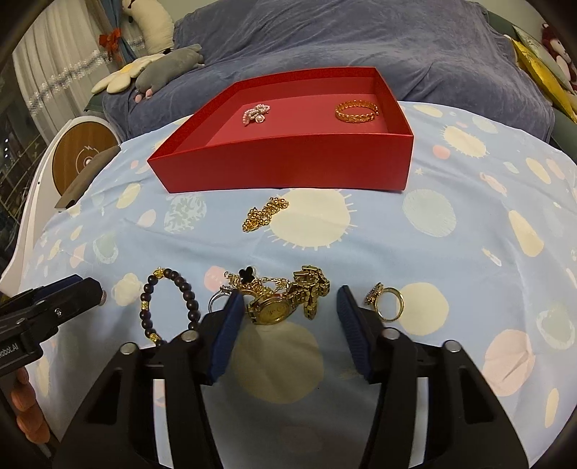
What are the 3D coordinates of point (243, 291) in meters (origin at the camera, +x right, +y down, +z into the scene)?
(-0.029, 0.036, 0.134)

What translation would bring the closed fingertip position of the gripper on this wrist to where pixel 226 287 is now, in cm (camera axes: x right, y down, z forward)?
(-4.2, -0.2, 1.0)

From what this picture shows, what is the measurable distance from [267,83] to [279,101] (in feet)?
0.13

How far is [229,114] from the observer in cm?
31.6

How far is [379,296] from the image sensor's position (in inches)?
4.64

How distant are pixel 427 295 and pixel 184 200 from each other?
21.9cm

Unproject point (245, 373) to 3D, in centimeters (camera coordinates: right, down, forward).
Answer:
(-2.4, 7.7, 10.4)

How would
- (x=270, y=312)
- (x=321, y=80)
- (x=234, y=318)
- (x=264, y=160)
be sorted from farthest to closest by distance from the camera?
(x=321, y=80) → (x=264, y=160) → (x=270, y=312) → (x=234, y=318)

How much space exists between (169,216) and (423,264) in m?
0.22

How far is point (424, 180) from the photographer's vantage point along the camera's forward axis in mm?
164

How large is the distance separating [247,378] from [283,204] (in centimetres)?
12.7

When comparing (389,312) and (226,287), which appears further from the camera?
(226,287)

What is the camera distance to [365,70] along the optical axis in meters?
0.26

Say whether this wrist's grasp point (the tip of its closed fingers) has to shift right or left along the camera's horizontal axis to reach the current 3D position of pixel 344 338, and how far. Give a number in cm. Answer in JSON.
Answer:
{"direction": "right", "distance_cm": 2.9}

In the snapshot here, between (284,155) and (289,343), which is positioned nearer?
(289,343)

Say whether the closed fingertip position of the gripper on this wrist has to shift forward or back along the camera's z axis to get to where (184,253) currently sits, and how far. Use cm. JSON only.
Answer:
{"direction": "forward", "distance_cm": 3.6}

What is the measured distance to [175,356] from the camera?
0.06 m

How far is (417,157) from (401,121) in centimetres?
5.6

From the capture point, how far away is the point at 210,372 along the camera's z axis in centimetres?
6.1

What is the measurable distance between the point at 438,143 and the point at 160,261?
0.30 m

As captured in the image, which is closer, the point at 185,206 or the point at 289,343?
the point at 289,343

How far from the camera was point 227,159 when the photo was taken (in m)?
0.17

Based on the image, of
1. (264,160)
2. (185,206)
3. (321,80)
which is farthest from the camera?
(321,80)

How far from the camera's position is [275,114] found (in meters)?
0.29

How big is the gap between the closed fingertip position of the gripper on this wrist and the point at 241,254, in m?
0.05

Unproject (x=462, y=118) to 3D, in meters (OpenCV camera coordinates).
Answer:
(0.266, -0.178, 0.225)

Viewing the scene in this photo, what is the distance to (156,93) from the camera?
2.601 ft
